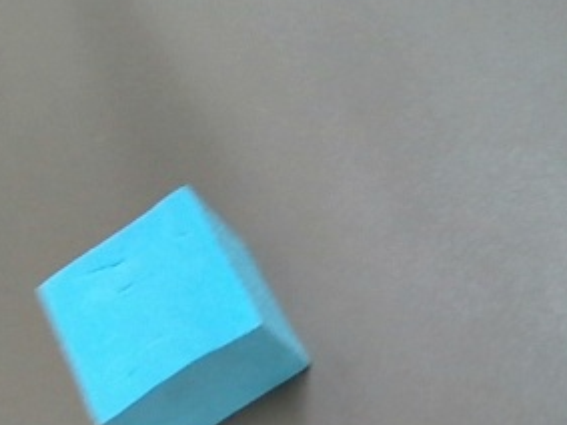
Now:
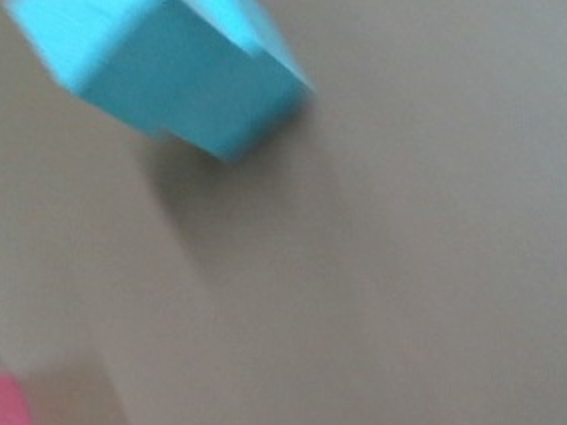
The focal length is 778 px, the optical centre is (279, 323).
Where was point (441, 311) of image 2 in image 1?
out of view
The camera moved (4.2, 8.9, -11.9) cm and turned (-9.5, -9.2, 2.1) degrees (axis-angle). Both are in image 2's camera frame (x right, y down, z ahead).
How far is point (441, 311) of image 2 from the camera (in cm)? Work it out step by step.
Same point in image 1: out of view, so can't triangulate
Depth by eye ≈ 36.3 cm
